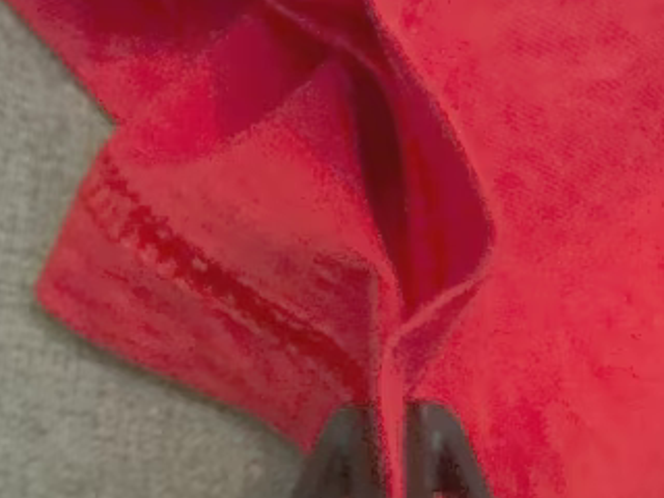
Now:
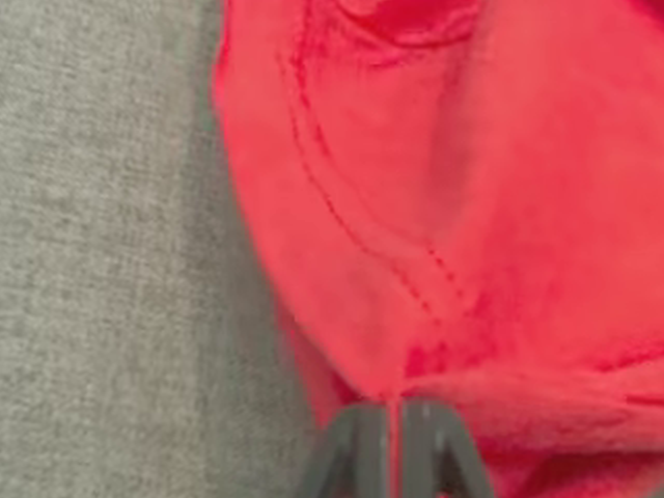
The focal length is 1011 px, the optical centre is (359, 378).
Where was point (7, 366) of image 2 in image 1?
out of view
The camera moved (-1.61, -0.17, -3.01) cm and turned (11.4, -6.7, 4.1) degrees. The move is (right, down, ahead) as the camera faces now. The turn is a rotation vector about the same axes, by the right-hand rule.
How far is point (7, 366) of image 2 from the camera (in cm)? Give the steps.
Same point in image 1: out of view, so can't triangulate
Estimated depth ≈ 14.3 cm
